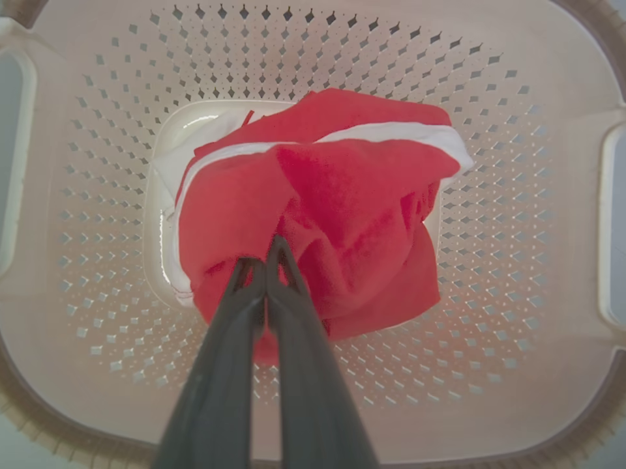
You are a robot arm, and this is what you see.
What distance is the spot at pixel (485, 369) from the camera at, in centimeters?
22 cm
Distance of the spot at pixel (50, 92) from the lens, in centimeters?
14 cm
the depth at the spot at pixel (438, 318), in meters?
0.28 m
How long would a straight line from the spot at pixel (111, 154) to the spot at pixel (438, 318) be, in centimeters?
28 cm
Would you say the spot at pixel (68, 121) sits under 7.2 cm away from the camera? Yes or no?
no
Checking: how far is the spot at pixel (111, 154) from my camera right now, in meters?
0.20 m
